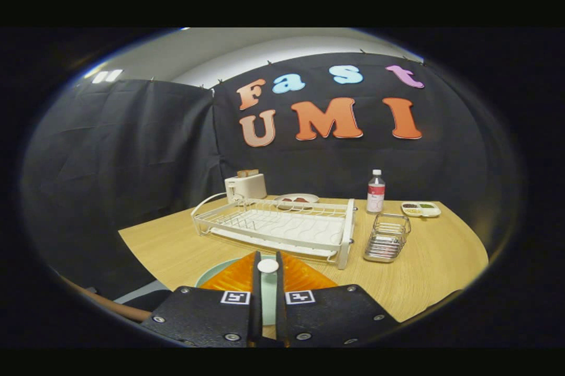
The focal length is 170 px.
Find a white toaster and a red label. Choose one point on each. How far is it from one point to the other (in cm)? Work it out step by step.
White toaster: pixel (245, 186), depth ≈ 72.3 cm
Red label: pixel (376, 191), depth ≈ 47.1 cm
Offset in the image plane ≈ 44.1 cm
Depth offset = 72.3 − 47.1 = 25.2 cm
Total distance = √(offset in the image plane² + depth offset²) = √(44.1² + 25.2²) = 50.8 cm
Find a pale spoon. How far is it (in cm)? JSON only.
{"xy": [267, 266], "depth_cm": 11.8}
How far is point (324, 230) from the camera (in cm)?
43.3
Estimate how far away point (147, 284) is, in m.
0.88
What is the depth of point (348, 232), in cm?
25.5
